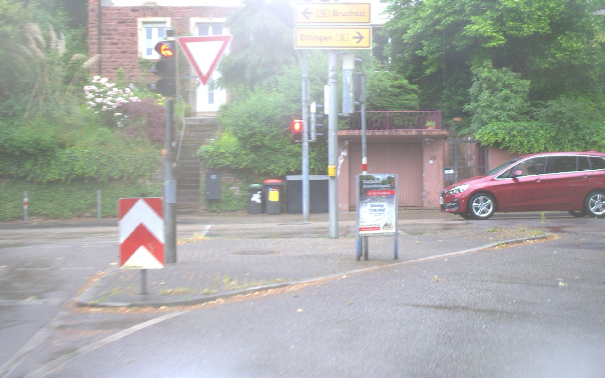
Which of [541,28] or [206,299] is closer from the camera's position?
[206,299]

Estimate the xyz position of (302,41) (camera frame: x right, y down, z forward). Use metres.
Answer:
(0.03, -2.57, 19.47)

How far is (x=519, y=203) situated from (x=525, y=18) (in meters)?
10.8

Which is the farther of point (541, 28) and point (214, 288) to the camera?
point (541, 28)

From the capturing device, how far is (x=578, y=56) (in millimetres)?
34771

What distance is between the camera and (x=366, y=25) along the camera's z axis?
1952 cm

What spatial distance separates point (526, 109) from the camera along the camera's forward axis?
33.9 metres

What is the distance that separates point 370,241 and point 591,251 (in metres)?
3.35

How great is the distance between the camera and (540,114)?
3718cm

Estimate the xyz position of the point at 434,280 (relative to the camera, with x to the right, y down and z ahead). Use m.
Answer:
(1.62, 1.15, 13.03)

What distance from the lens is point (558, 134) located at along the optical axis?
108ft

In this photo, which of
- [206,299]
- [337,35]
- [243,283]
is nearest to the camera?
[206,299]

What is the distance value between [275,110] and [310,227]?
22192mm

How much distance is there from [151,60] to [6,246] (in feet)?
99.5

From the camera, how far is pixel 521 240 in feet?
58.8

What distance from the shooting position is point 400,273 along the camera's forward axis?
13798 millimetres

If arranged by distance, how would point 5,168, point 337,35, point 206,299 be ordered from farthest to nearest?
point 5,168 > point 337,35 > point 206,299

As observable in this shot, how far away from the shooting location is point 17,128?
108ft

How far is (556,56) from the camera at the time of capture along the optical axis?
116ft

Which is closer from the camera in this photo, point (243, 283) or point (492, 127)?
point (243, 283)

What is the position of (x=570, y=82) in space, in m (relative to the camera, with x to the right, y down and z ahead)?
(9.11, -3.46, 36.48)

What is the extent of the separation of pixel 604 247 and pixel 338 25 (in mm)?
6184

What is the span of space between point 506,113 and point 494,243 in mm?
16751
